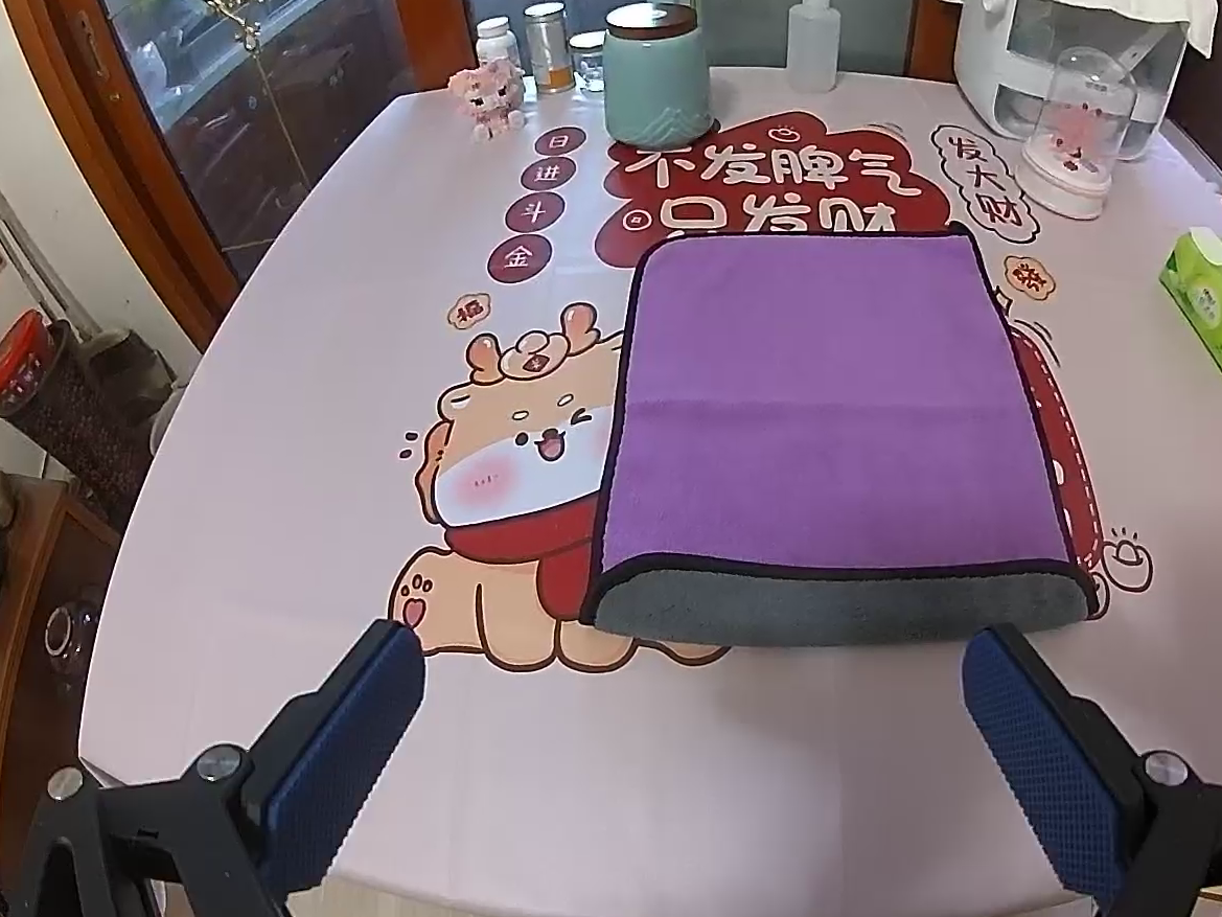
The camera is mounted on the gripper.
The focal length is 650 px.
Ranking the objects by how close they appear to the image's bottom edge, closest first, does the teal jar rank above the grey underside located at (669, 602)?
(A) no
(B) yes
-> A
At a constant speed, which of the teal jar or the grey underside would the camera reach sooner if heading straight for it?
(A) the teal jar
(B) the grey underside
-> B
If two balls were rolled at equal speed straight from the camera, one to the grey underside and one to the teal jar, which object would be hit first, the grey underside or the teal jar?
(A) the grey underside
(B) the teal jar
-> A
